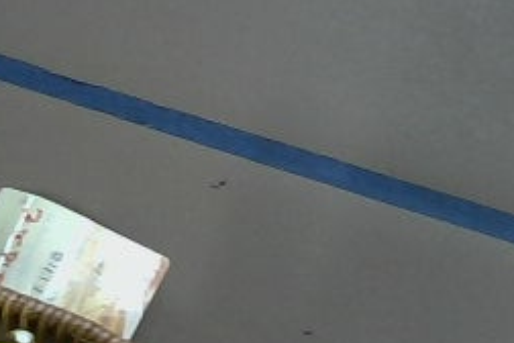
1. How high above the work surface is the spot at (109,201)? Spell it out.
Zero inches.
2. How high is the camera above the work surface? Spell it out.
Fourteen inches.
